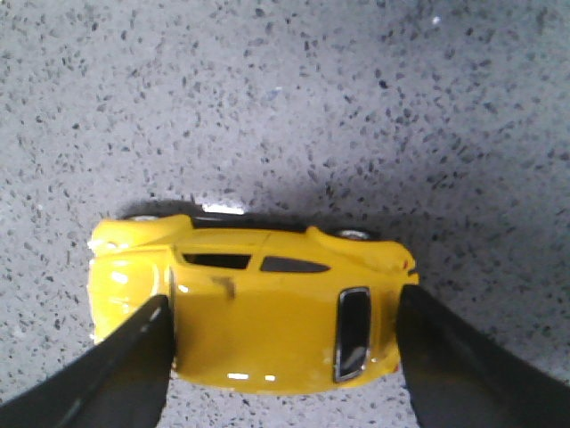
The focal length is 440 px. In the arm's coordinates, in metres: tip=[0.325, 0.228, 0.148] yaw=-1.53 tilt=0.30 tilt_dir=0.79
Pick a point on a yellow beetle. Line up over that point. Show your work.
Yellow beetle: at (283, 312)
Going straight down, the gripper lands at: (293, 324)
Offset right in the image ~ -0.001 m
Offset up in the image ~ 0.006 m
Image right, in the arm's axes = (cos(yaw), sin(yaw)) = (cos(-1.53), sin(-1.53)) = (0.041, -0.999)
Image up, in the arm's axes = (-sin(yaw), cos(yaw)) = (0.999, 0.041)
Move = offset right * image right + offset up * image up = -0.001 * (0.041, -0.999) + 0.006 * (0.999, 0.041) = (0.006, 0.001) m
New position = tip + move = (0.325, 0.228) + (0.006, 0.001) = (0.331, 0.229) m
Length of the move = sqrt(0.006**2 + 0.001**2) = 0.006 m
Lined up before moving (within 0.02 m)? 0.006 < 0.02, so yes
